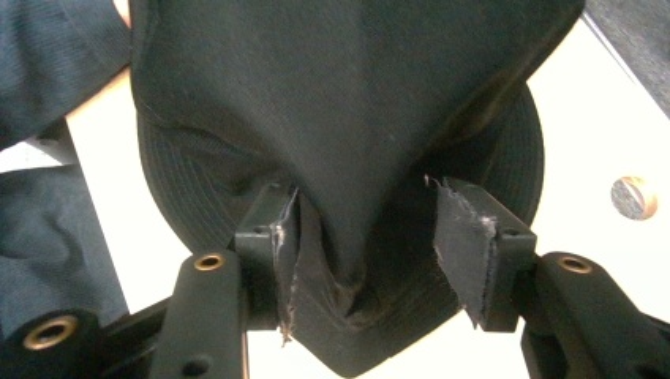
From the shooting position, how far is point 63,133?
0.483 m

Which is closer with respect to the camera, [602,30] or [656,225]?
[656,225]

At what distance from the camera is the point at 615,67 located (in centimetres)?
40.6

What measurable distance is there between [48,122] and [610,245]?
61.7 cm

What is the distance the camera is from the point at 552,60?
0.407 metres

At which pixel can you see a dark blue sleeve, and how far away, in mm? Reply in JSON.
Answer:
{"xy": [54, 54], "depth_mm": 344}

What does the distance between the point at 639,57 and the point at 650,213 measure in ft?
3.491

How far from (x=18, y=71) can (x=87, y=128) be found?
7.7 centimetres

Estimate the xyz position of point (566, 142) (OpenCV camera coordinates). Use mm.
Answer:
(259, -52, 380)

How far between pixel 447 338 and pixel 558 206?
0.183 metres

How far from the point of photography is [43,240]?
37.1 centimetres

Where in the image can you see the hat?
[348,119]

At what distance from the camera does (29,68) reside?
1.108 ft

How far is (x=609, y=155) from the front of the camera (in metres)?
0.377

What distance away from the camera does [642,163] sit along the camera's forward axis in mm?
374

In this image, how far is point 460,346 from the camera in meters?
0.330

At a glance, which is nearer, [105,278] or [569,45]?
[105,278]

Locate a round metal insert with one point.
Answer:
[575, 264]

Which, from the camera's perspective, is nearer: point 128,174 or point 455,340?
point 455,340

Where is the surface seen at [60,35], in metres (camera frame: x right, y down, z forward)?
(-0.272, -0.153, 0.339)
